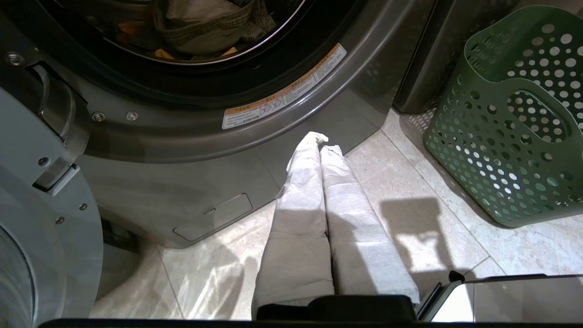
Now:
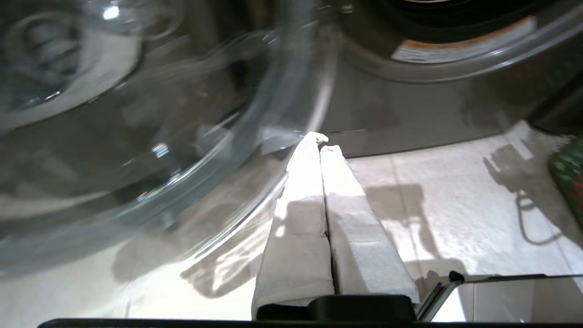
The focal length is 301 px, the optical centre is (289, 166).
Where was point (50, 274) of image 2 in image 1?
out of view
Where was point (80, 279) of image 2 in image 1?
out of view
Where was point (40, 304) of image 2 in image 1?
out of view
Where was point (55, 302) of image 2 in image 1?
out of view
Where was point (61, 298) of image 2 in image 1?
out of view
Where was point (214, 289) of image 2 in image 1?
out of view
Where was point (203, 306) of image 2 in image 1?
out of view
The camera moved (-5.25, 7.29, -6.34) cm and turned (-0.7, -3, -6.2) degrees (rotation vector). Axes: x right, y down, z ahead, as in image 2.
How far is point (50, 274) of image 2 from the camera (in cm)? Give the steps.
Same point in image 1: out of view, so can't triangulate
Depth: about 68.2 cm
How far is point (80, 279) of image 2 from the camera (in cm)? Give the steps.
Same point in image 1: out of view, so can't triangulate
Depth: about 67.4 cm
